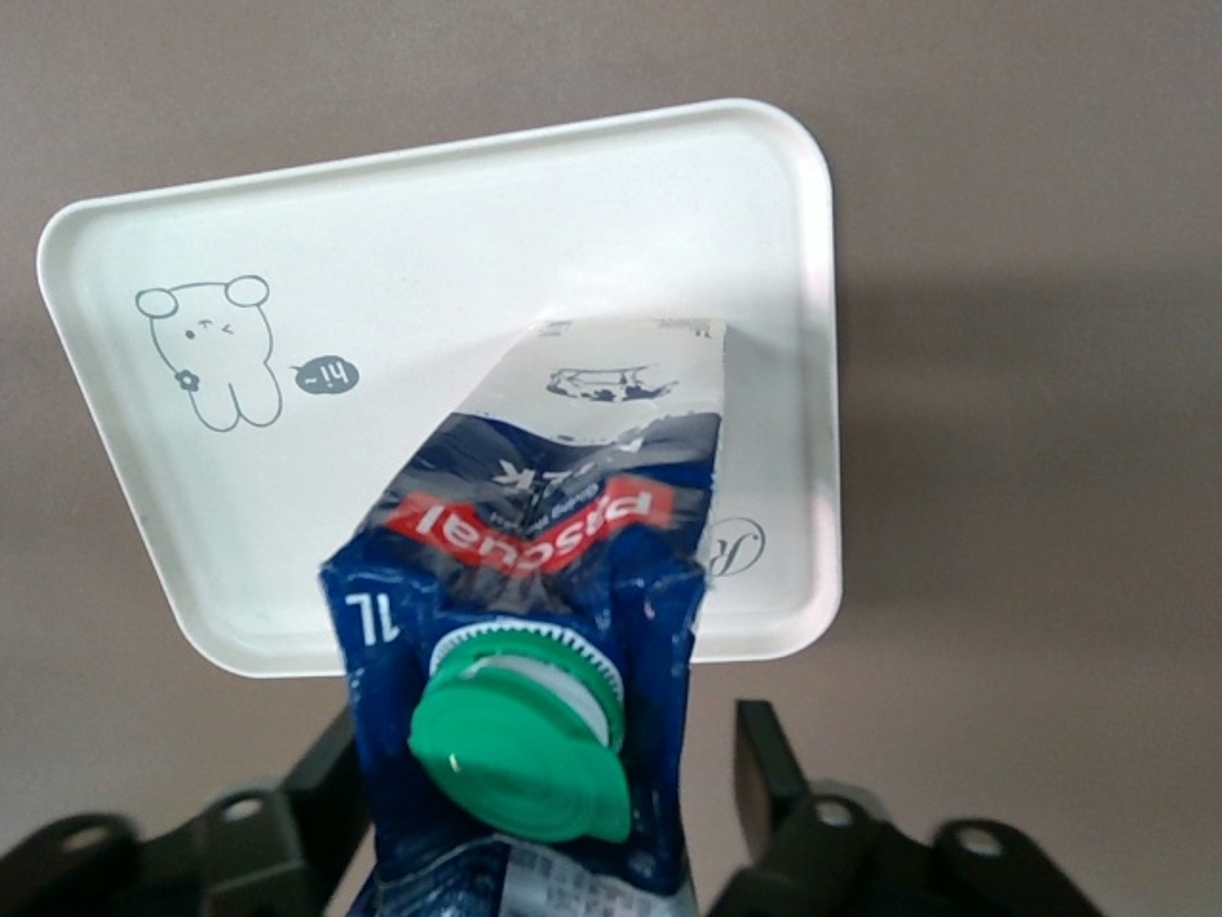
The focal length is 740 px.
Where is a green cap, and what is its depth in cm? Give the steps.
Pixel: (520, 715)
Opposite edges: (411, 734), (621, 734)
Apparent size = 621 - 411 = 210 px
Real size ≈ 3.1 cm
Depth = focal length * real size / apparent size = 740 * 3.1 / 210 = 10.9 cm
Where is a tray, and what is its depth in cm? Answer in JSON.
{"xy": [350, 295], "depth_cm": 29.2}
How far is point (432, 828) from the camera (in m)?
0.12
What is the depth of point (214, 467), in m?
0.33
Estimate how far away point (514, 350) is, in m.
0.25
